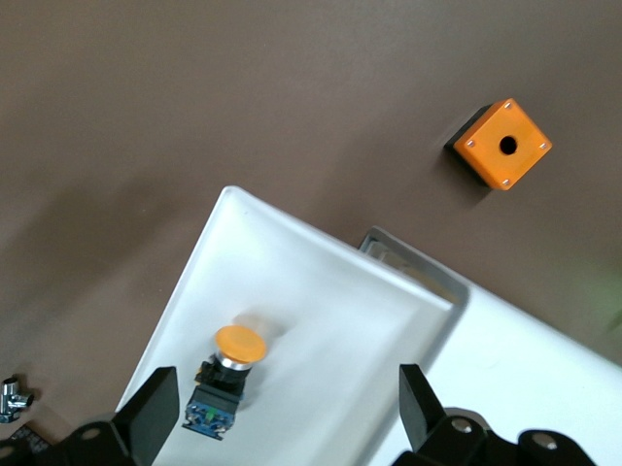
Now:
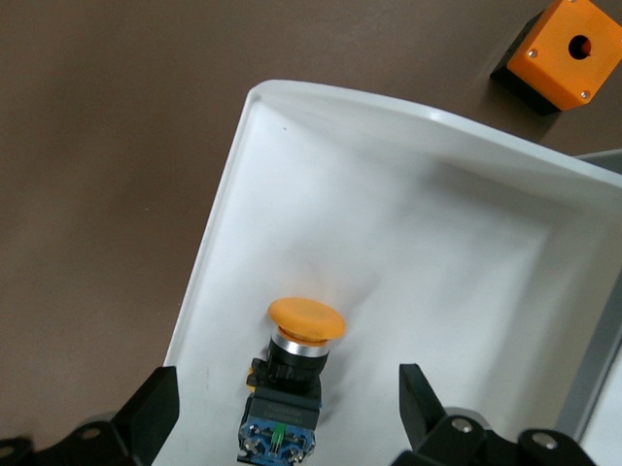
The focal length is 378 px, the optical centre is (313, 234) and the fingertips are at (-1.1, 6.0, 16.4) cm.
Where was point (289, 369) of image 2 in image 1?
[223, 375]
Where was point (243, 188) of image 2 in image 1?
[211, 249]
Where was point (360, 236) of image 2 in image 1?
[287, 291]
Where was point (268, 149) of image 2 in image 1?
[232, 225]
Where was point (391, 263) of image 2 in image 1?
[305, 312]
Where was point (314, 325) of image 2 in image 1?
[242, 351]
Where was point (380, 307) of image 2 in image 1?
[294, 340]
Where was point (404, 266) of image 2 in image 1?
[315, 316]
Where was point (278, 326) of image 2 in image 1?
[219, 347]
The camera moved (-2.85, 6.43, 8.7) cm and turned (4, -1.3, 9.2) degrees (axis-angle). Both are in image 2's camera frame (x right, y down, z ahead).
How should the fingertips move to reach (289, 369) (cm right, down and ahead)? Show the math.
In image 1: (223, 375)
Lens distortion: small
Without the rotation = (223, 375) rotated by (-4, 1.3, -9.2) degrees = (256, 417)
Parallax in y = 417 - 369 = 48 px
Pixels from centre = 417 - 234 = 183 px
Depth = (focal length × move down - pixels from centre × move ahead) / parallax = (378 × 6.43 - 183 × 8.7) / 48 = (2430.54 - 1592.1) / 48 = 838.44 / 48 = 17.5 cm
Right of the camera = (x - centre x) × depth / focal length = (289 - 313) × 17.5 / 378 = -1.1 cm
Down from the camera = (y - centre y) × depth / focal length = (369 - 234) × 17.5 / 378 = 6.2 cm
Offset = (right, down, depth) - fingertips = (-1.1, 6.2, 17.5) - (-1.1, 6.0, 16.4) = (0.0, 0.2, 1.1) cm
Between the fingers? maybe
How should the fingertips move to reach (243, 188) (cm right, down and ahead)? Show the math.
In image 1: (211, 249)
Lens distortion: small
Without the rotation = (211, 249) rotated by (-4, 1.3, -9.2) degrees = (225, 291)
Parallax in y = 291 - 188 = 103 px
Pixels from centre = 291 - 234 = 57 px
Depth = (focal length × move down - pixels from centre × move ahead) / parallax = (378 × 6.43 - 57 × 8.7) / 103 = (2430.54 - 495.9) / 103 = 1934.64 / 103 = 18.8 cm
Right of the camera = (x - centre x) × depth / focal length = (243 - 313) × 18.8 / 378 = -3.5 cm
Down from the camera = (y - centre y) × depth / focal length = (188 - 234) × 18.8 / 378 = -2.3 cm
Offset = (right, down, depth) - fingertips = (-3.5, -2.3, 18.8) - (-1.1, 6.0, 16.4) = (-2.4, -8.3, 2.4) cm
Between the fingers? no
